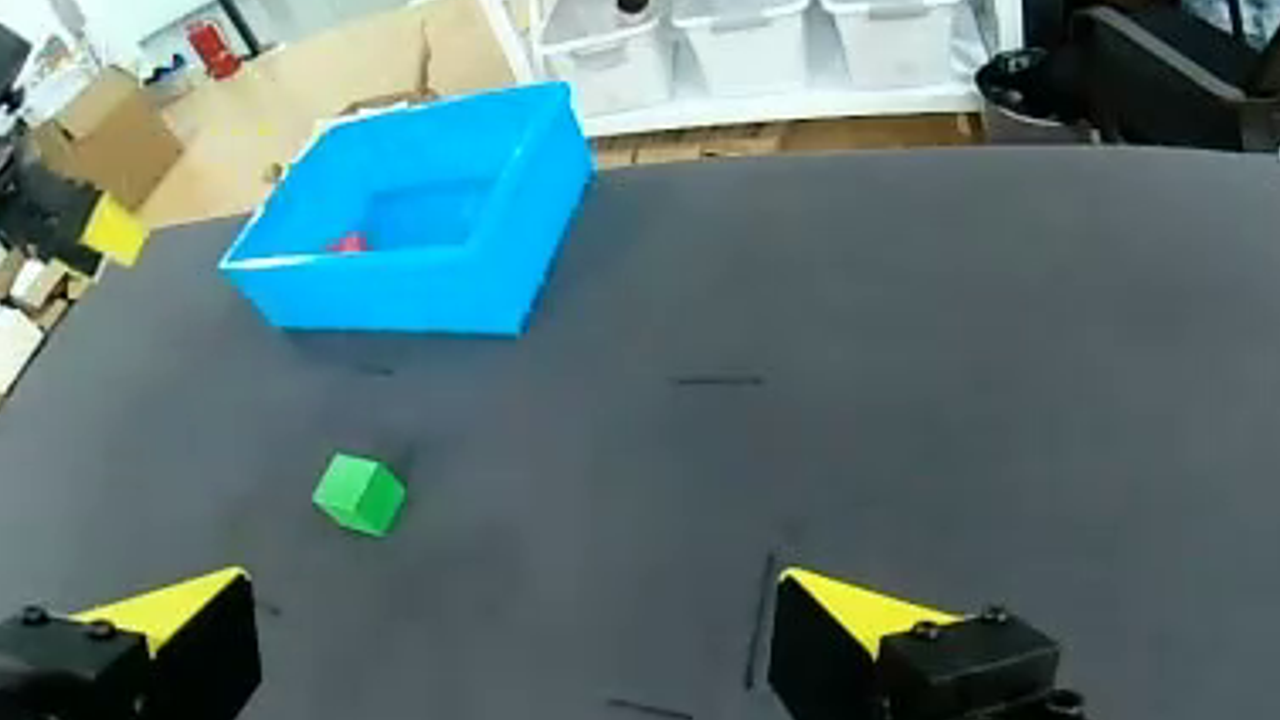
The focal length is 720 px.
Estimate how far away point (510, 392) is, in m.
0.389
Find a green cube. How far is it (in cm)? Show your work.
Pixel: (364, 494)
Edges: (325, 475), (398, 512)
Size in pixels = sqrt((398 - 325)^2 + (512 - 475)^2) = 82 px
Actual size: about 4.2 cm
Depth = focal length * actual size / size in pixels = 720 * 4.2 / 82 = 36.9 cm
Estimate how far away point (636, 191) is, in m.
0.466
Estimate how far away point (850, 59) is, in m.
1.328
